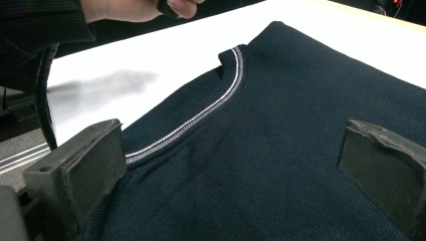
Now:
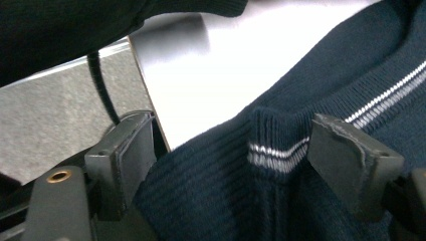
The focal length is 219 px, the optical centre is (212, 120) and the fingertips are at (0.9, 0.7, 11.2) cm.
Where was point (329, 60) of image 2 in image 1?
[171, 106]
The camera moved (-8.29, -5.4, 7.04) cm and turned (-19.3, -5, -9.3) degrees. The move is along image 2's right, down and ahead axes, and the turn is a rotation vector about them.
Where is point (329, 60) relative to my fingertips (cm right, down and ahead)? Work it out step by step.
In image 1: (171, 106)
Lens distortion: small
Corrected for the turn = (171, 106) rotated by (19.3, 5, 9.3) degrees = (197, 23)
Parallax in x = 197 − 329 = -132 px
Pixels from centre = 197 − 212 = -15 px
Depth = (focal length × move right − pixels from centre × move ahead) ÷ parallax = (219 × (-8.29) − (-15) × 7.04) ÷ (-132) = (-1815.51 − (-105.6)) ÷ (-132) = -1709.91 ÷ (-132) = 13.0 cm
Right of the camera = (x − centre x) × depth ÷ focal length = (329 − 212) × 13.0 ÷ 219 = 6.9 cm
Down from the camera = (y − centre y) × depth ÷ focal length = (60 − 120) × 13.0 ÷ 219 = -3.6 cm
From the fingertips = (right, down, depth) − fingertips = (6.9, -3.6, 13.0) − (0.9, 0.7, 11.2) = (6.0, -4.3, 1.8) cm
Between the fingers? no
